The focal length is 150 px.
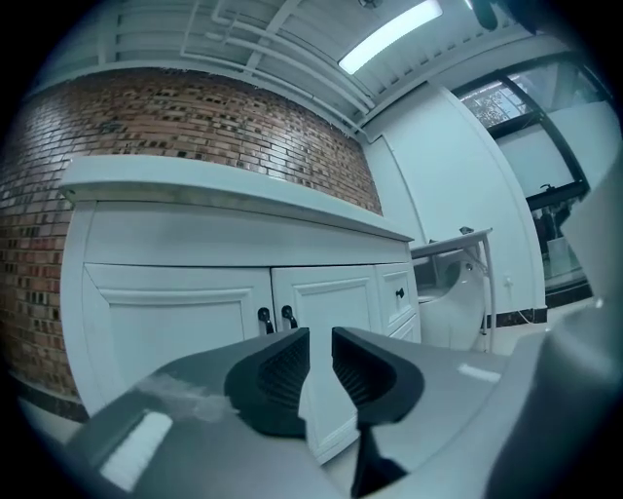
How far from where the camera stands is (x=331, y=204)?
0.292 meters

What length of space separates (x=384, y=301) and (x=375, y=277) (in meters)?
0.087

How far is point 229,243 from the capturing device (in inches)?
7.71

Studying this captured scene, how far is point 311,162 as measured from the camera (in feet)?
3.381

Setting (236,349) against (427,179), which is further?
(427,179)

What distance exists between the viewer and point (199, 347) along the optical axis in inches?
5.38

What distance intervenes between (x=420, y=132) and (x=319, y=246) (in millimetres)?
1890

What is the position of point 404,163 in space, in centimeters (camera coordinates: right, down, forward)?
(97.7, -95.9, 131.0)

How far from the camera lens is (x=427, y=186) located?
1.154m

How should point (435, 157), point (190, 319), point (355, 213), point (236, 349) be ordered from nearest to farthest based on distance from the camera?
point (236, 349) < point (190, 319) < point (355, 213) < point (435, 157)

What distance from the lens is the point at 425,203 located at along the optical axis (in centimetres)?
118.4

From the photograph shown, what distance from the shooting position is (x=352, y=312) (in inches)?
12.27

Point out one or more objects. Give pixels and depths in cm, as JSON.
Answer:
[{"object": "handles", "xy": [264, 315], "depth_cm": 19.8}]

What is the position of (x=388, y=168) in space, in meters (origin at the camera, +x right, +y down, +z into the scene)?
(0.861, -0.965, 1.462)

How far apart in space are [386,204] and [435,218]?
1.810 feet

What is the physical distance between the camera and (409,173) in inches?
50.58

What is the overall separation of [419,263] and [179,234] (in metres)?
1.629

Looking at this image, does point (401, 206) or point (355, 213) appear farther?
point (401, 206)
